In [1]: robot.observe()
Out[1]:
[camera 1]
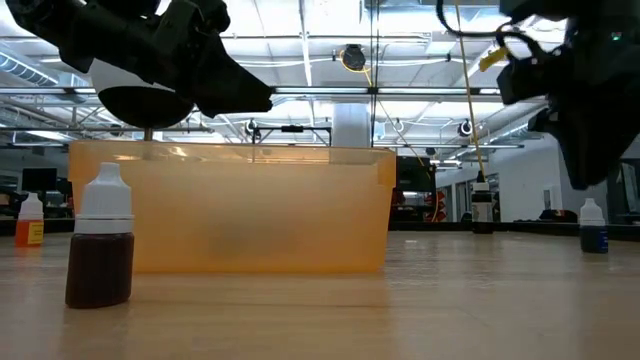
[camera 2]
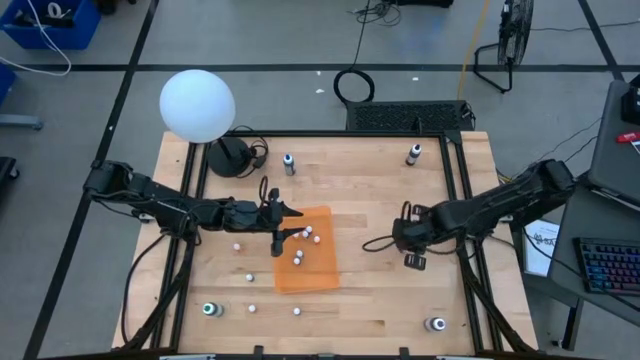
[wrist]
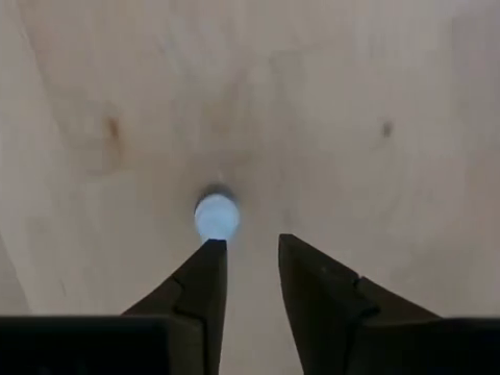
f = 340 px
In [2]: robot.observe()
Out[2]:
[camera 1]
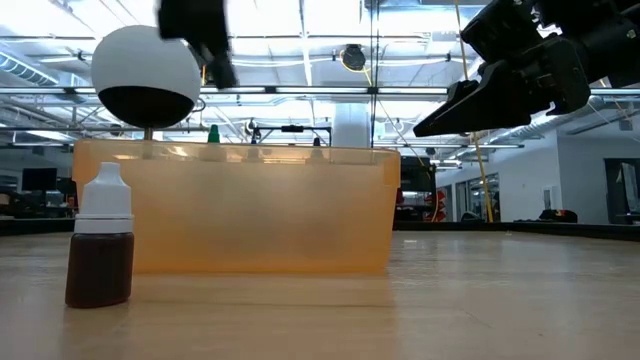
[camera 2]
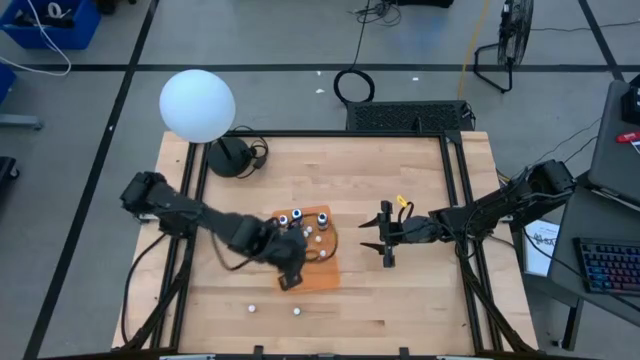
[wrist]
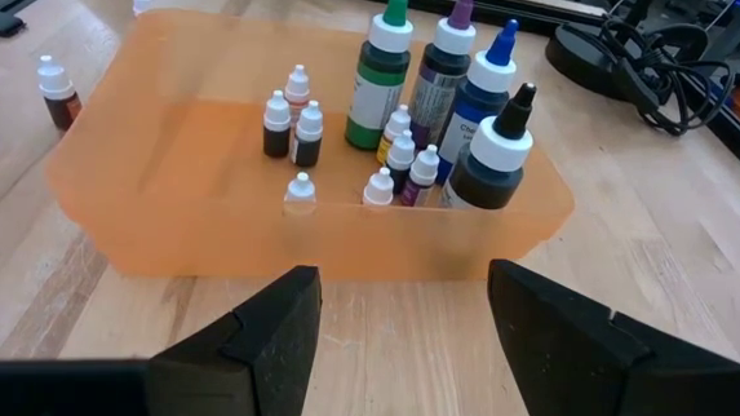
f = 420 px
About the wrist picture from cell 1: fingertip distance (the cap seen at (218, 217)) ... 3.6 cm
